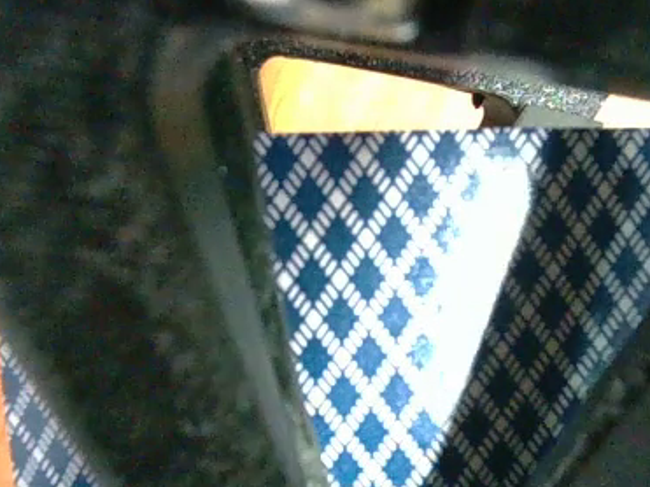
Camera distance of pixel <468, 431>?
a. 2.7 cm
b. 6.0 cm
b
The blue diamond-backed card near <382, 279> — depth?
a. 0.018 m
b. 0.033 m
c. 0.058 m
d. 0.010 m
c
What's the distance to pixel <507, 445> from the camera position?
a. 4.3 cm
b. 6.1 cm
b
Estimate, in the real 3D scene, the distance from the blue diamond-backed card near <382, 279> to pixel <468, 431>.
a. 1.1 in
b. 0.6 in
b
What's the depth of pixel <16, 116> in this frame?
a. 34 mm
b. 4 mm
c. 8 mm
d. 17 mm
a
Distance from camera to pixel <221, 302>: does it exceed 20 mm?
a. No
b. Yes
b
